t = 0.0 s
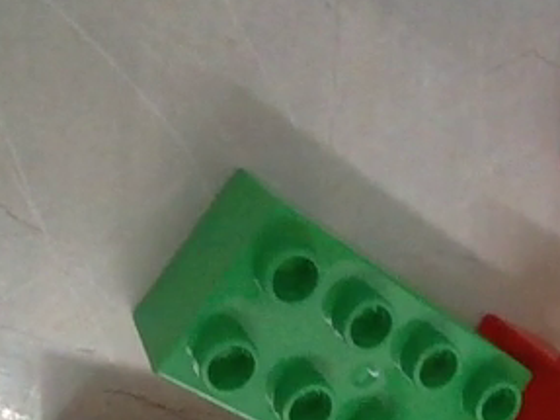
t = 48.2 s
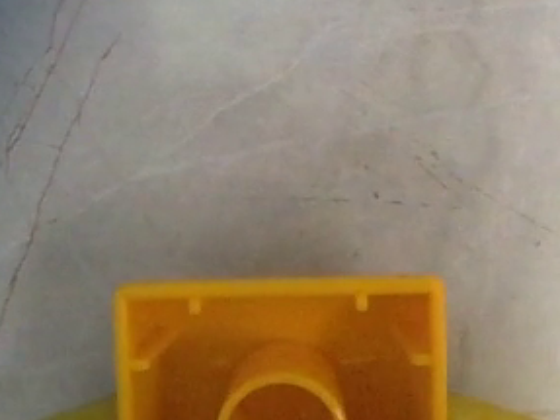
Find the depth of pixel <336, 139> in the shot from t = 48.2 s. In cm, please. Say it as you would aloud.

ten centimetres

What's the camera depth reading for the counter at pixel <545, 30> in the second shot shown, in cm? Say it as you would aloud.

nine centimetres

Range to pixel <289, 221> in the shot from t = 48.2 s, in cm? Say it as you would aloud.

ten centimetres

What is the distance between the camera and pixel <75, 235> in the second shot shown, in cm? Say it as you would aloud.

ten centimetres

